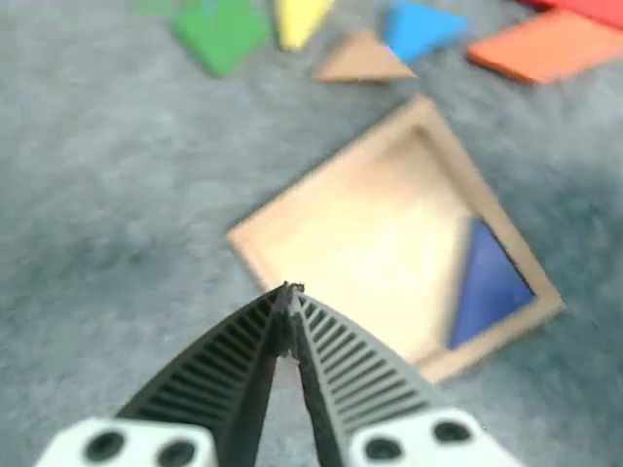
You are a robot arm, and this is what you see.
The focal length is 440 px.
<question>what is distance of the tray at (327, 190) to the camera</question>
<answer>about 8.9 inches</answer>
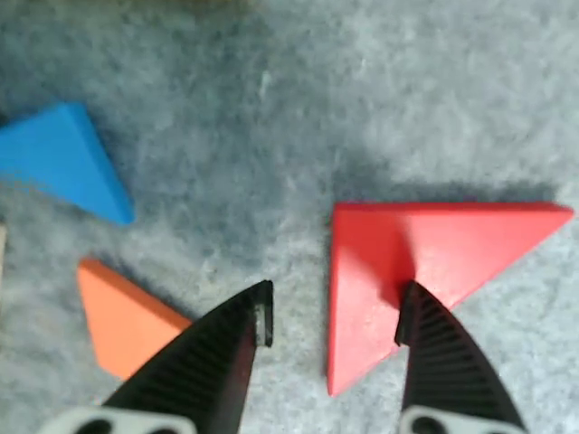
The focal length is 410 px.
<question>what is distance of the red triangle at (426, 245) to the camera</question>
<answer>about 4.7 inches</answer>
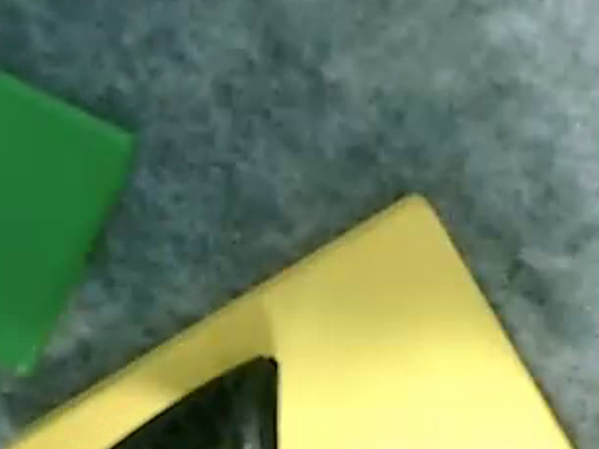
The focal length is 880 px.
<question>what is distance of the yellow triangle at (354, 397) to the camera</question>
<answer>about 4.8 inches</answer>
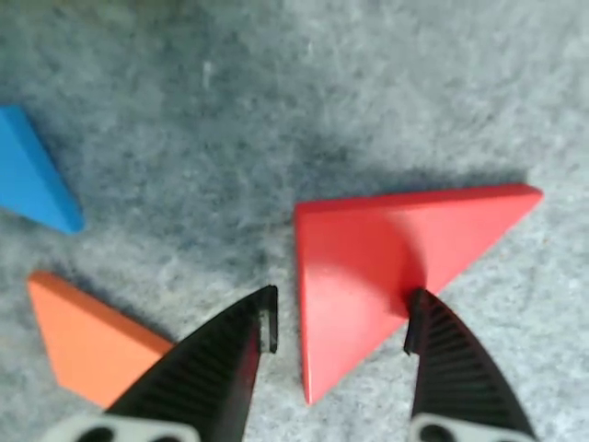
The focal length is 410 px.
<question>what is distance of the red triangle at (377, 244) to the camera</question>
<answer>about 4.4 inches</answer>
